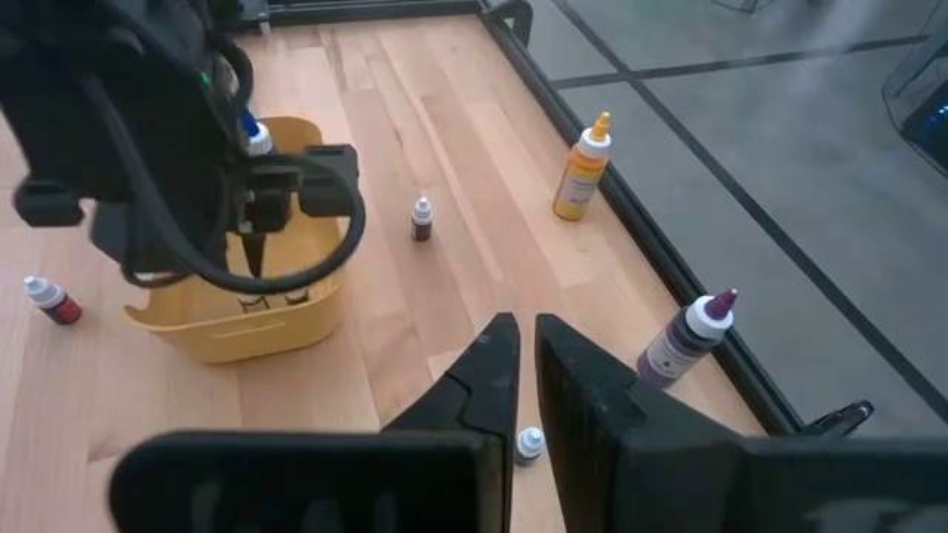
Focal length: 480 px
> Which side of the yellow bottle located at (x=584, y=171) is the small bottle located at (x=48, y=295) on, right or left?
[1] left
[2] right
1
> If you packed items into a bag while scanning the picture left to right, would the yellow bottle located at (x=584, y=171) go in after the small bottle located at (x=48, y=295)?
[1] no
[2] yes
2
